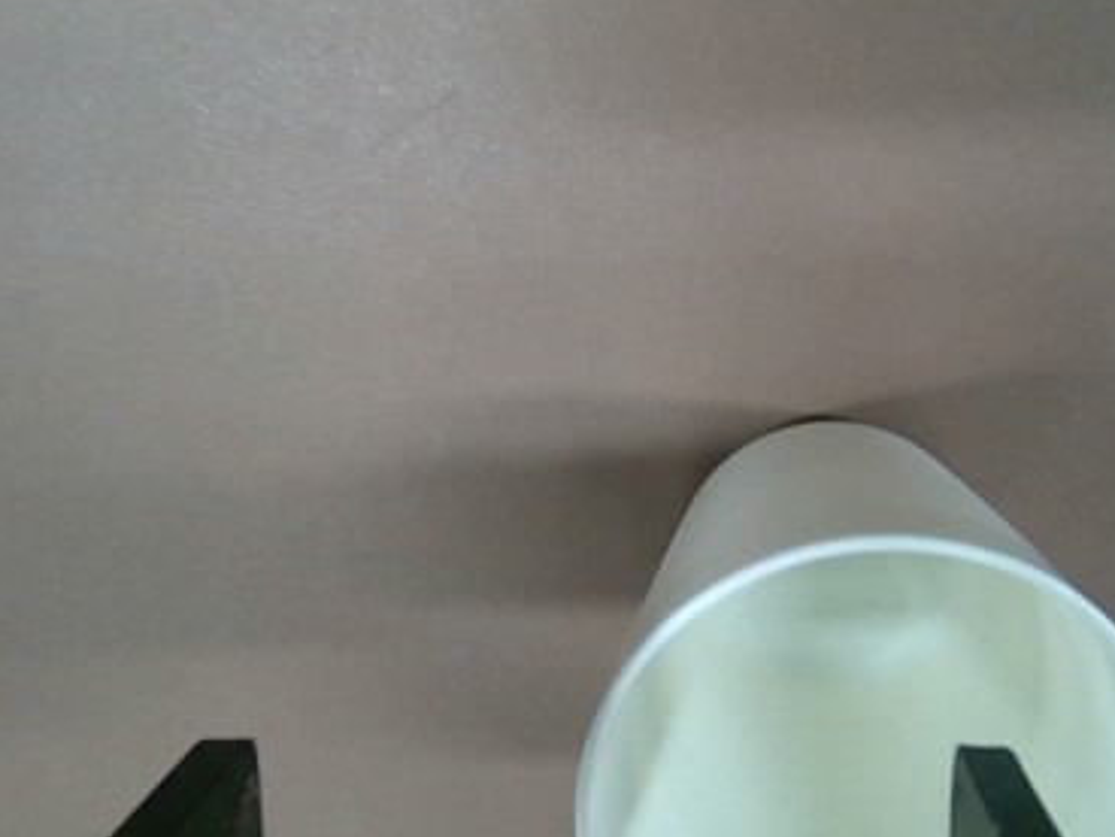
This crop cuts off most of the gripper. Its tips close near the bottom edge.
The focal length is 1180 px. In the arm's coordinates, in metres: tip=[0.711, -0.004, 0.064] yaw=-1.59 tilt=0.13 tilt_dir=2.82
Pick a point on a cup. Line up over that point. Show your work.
Cup: at (846, 623)
Going straight down, the gripper lands at: (605, 809)
Gap right in the picture ≈ 0.040 m
Gap up in the picture ≈ -0.001 m
Picture right, in the arm's axes = (cos(yaw), sin(yaw)) = (cos(-1.59), sin(-1.59)) = (-0.019, -1.000)
Picture up, in the arm's axes = (-sin(yaw), cos(yaw)) = (1.000, -0.019)
Move = gap right * picture right + gap up * picture up = 0.040 * (-0.019, -1.000) + (-0.001) * (1.000, -0.019) = (-0.002, -0.040) m
Goal = tip + move = (0.711, -0.004) + (-0.002, -0.040) = (0.709, -0.044) m
Distance to move = sqrt((-0.002)^2 + (-0.040)^2) = 0.040 m
Lined up already (within 0.02 m)? 0.040 >= 0.02, so no
